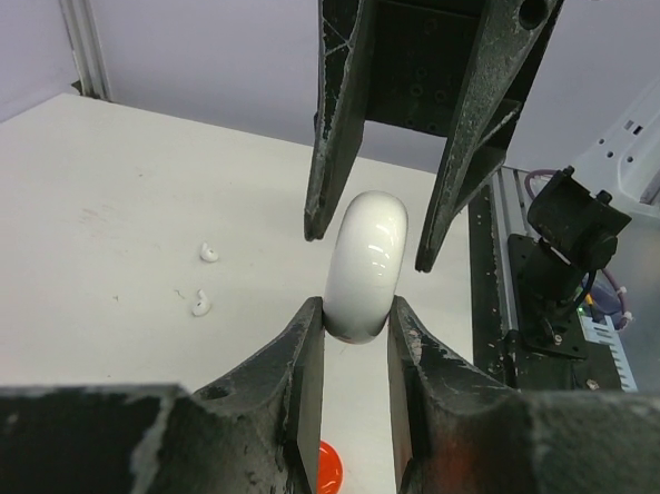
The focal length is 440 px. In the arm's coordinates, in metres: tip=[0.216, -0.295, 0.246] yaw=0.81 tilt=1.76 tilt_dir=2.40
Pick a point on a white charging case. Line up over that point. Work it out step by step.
White charging case: pixel (366, 267)
Where the gripper would land: (356, 305)
Error right in the picture ~ -0.001 m
Error up in the picture ~ -0.016 m, ignoring height (the point only appears above the landing spot because of the viewpoint)
Picture right, in the arm's axes = (cos(yaw), sin(yaw)) = (cos(0.81), sin(0.81)) = (0.689, 0.724)
Picture up, in the arm's axes = (-sin(yaw), cos(yaw)) = (-0.724, 0.689)
Move = error right * picture right + error up * picture up = -0.001 * (0.689, 0.724) + (-0.016) * (-0.724, 0.689) = (0.011, -0.012) m
New position = tip + move = (0.216, -0.295) + (0.011, -0.012) = (0.227, -0.307) m
Length of the move = sqrt(0.011**2 + (-0.012)**2) = 0.016 m
Lined up before moving (within 0.02 m)? 0.016 < 0.02, so yes
